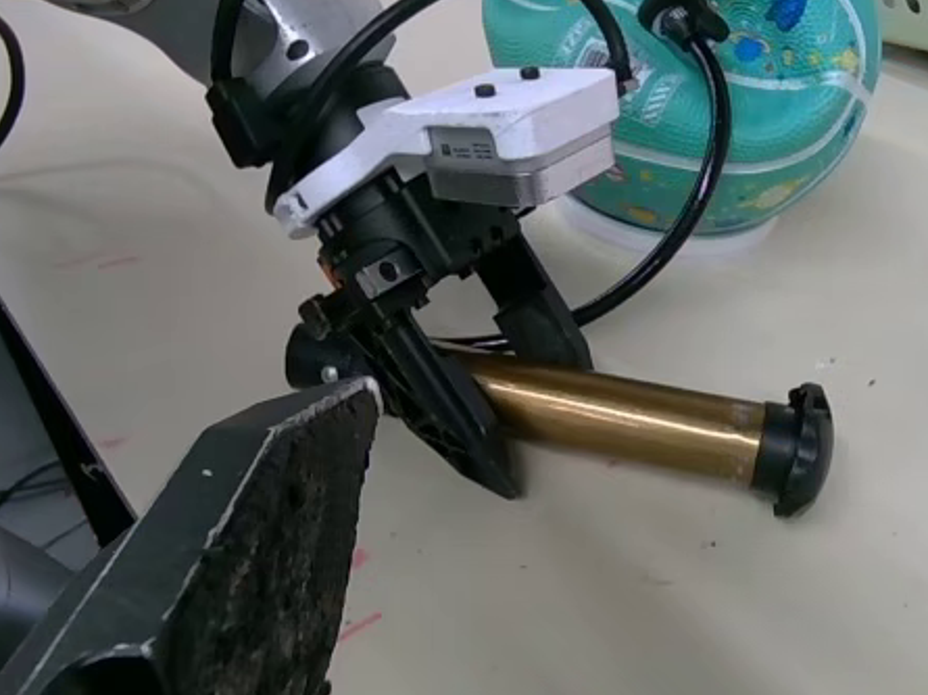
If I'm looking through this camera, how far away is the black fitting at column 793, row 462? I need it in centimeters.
25.6
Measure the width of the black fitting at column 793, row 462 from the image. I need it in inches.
0.9
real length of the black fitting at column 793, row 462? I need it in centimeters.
4.3
